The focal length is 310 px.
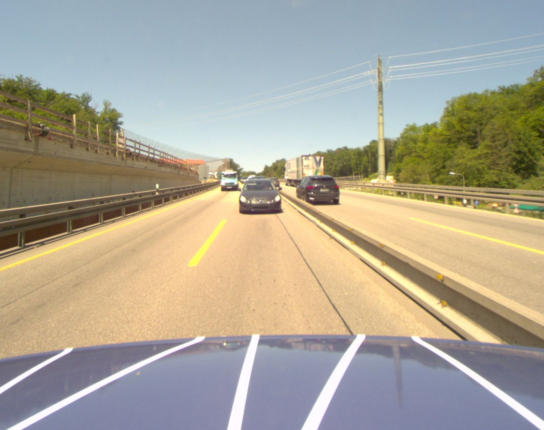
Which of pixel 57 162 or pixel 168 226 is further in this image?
pixel 57 162

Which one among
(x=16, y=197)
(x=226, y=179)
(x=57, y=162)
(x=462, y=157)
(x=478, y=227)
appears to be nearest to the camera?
(x=478, y=227)

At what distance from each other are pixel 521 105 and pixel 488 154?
778 inches

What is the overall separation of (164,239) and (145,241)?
0.51 m

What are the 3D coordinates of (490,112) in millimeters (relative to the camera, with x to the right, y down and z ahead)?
(48946, -23351, 70920)

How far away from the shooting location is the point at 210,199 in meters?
23.4

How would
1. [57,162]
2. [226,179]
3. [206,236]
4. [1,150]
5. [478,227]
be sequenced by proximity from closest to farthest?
[206,236], [478,227], [1,150], [57,162], [226,179]

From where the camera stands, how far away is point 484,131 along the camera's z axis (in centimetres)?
6663

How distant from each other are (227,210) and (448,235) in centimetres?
972

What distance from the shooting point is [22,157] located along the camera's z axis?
1198 centimetres

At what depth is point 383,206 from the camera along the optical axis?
16003 mm

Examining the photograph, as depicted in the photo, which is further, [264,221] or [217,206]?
[217,206]

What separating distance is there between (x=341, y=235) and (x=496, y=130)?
71980mm

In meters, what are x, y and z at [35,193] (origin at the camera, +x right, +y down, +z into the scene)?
(-11.34, -1.04, 14.26)

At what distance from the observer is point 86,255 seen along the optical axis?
6996 millimetres

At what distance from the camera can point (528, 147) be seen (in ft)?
200

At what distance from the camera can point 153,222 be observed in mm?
12106

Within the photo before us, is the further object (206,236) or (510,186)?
(510,186)

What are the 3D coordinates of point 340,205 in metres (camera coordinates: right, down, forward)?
(3.16, -0.50, 14.83)

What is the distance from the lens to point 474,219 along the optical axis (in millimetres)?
11538

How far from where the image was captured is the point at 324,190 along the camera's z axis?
14.2m

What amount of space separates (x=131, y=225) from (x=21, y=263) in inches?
193

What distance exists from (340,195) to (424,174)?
7002 cm
